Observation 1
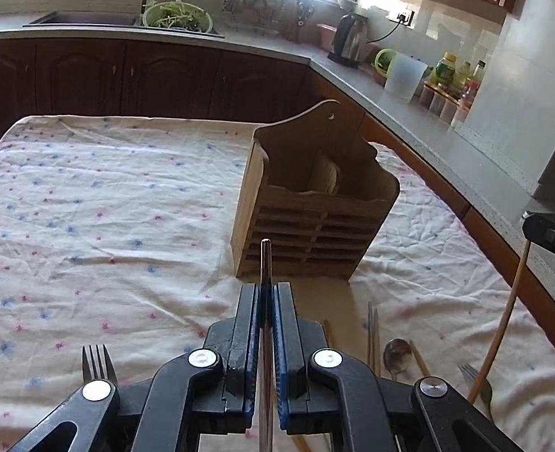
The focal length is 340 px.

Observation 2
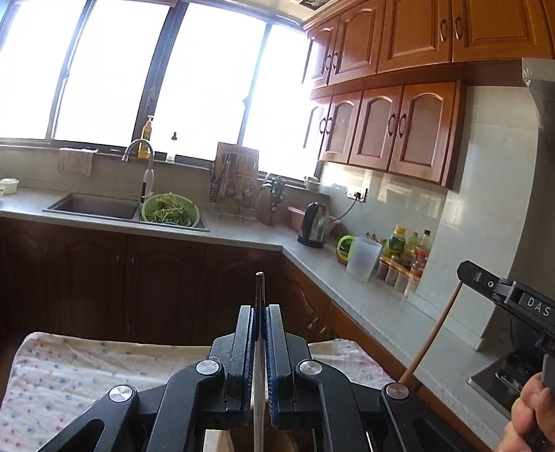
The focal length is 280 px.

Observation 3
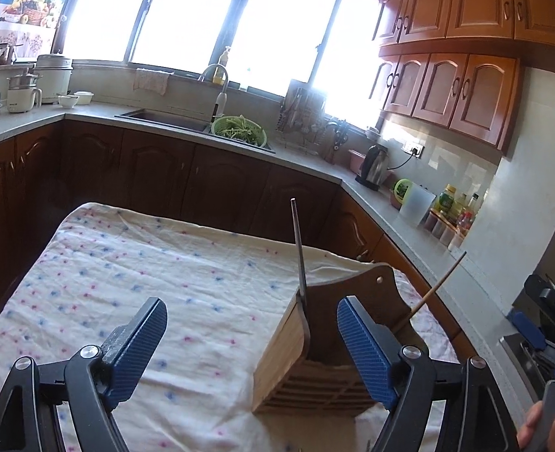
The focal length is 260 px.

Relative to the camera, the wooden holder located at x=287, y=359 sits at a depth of 196 mm.
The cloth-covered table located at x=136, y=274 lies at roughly 341 mm from the camera.
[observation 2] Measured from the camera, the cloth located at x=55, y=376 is 325 mm away.
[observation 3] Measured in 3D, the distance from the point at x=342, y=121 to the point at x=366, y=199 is 696 mm.
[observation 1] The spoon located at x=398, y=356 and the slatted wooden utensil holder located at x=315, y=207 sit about 174 mm from each other.
